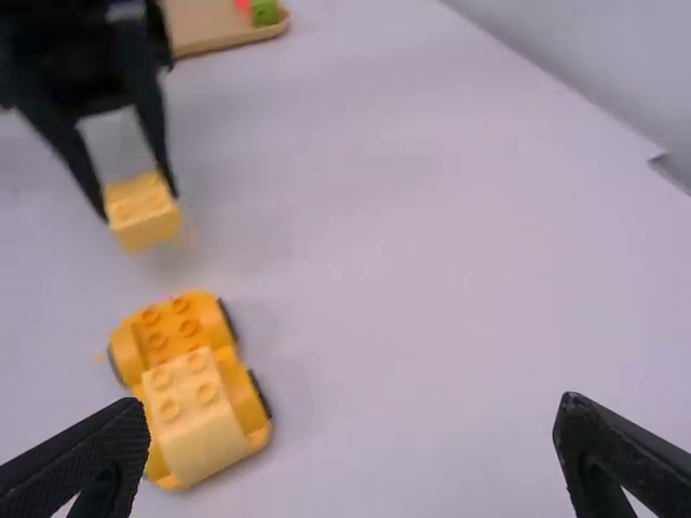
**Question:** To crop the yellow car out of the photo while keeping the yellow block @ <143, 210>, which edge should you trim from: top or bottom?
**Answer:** bottom

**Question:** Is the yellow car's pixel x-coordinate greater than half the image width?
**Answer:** no

